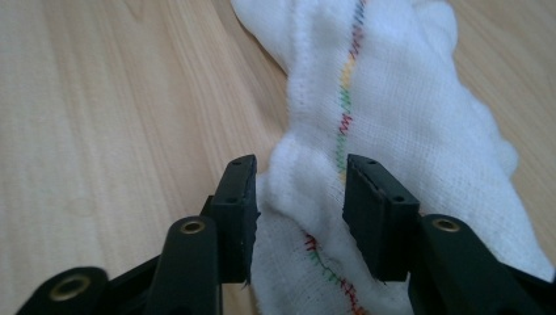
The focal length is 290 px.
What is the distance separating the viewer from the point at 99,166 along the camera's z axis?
0.117m

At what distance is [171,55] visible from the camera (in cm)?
14.4

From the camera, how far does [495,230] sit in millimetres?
76

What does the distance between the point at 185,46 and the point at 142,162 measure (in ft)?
0.219

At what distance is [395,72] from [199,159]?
0.085 meters

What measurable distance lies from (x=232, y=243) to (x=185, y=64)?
4.19 inches

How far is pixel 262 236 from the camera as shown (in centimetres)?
9.7

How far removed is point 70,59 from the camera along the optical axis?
0.134 metres

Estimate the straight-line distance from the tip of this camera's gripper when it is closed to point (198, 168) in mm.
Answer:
45

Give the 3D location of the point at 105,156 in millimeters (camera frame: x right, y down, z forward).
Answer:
(-72, -1, 119)

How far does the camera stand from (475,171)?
0.265 ft

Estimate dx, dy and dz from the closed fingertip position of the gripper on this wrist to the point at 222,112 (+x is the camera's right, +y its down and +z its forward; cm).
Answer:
(-3.5, -3.0, 2.4)

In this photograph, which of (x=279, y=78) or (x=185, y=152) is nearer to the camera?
(x=185, y=152)

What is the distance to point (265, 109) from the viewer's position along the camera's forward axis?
14.1 centimetres

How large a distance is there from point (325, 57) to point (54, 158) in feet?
0.381

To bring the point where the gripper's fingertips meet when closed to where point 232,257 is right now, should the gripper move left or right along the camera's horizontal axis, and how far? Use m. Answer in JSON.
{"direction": "left", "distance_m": 0.020}

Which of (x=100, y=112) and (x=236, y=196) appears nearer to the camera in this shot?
(x=236, y=196)

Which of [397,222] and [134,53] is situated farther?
[134,53]

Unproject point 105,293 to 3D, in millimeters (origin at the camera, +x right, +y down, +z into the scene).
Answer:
(-32, 25, 53)

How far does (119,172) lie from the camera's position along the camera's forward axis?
11.8cm

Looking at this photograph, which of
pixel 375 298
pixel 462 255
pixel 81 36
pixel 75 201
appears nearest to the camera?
pixel 462 255

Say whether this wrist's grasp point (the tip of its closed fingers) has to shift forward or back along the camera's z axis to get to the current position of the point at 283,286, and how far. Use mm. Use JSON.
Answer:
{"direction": "back", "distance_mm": 20}

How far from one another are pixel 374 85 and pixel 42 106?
0.138 m

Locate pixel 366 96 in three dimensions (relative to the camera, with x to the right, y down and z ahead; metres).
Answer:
(0.031, -0.021, 0.098)

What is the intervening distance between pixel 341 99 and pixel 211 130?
2.43 inches

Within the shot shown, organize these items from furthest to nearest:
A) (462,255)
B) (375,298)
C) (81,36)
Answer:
(81,36) → (375,298) → (462,255)

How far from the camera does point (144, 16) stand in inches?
5.97
